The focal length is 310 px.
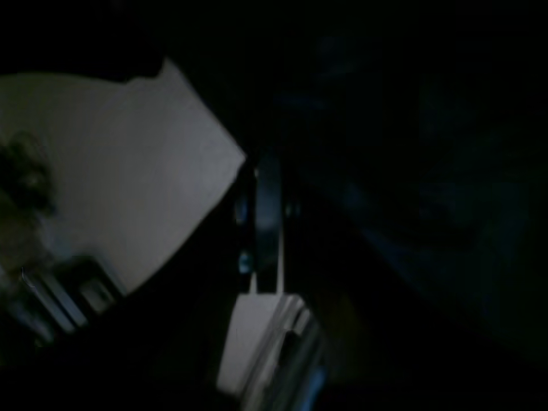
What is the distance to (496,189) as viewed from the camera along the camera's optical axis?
0.154m

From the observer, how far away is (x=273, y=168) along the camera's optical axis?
93 millimetres

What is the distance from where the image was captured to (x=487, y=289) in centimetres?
17.2

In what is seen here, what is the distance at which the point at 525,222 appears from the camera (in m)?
0.153

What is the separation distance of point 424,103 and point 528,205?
7.0 centimetres

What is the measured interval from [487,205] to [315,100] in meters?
0.105

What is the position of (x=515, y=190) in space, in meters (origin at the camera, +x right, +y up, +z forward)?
(0.117, 0.007, 0.151)

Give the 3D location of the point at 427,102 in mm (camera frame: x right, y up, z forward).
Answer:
(75, 50, 153)

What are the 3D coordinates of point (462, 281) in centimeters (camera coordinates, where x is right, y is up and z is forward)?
(10.7, -4.3, 17.6)

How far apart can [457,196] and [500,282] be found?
0.055 meters

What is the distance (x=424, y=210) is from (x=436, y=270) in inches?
1.50

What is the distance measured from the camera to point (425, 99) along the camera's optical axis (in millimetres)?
152

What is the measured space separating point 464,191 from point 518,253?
0.139 ft

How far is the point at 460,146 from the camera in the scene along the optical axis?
153 mm

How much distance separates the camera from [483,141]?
0.149 meters

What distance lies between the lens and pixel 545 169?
0.468 feet

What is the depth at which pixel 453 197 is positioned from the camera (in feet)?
0.534

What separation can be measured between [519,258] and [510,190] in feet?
0.124
